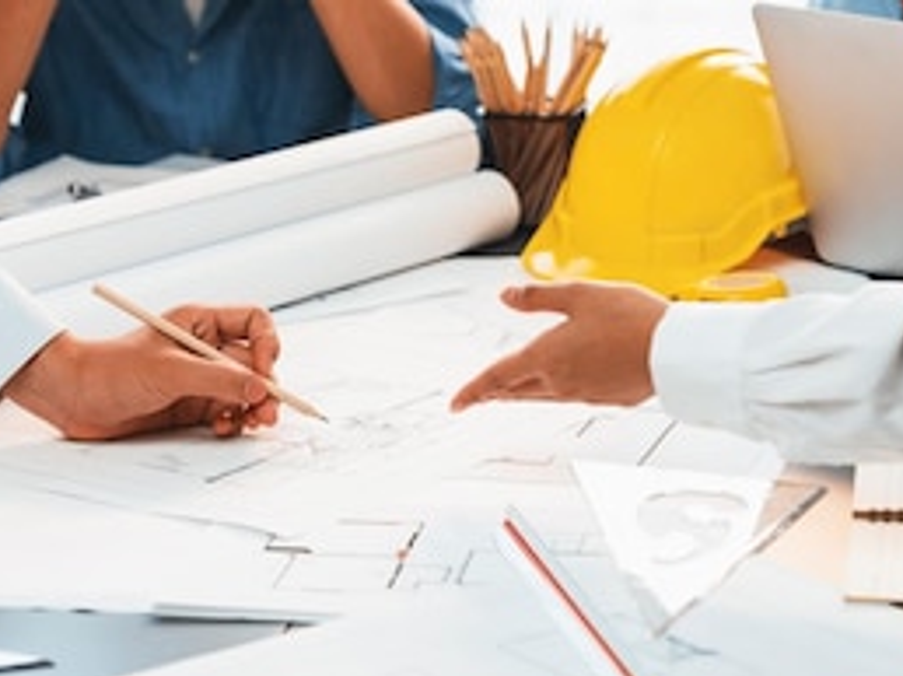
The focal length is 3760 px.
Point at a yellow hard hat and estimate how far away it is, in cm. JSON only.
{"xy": [673, 183], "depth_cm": 316.2}
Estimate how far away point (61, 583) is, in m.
2.358
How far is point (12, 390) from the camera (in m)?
2.749
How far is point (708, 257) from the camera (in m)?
3.144
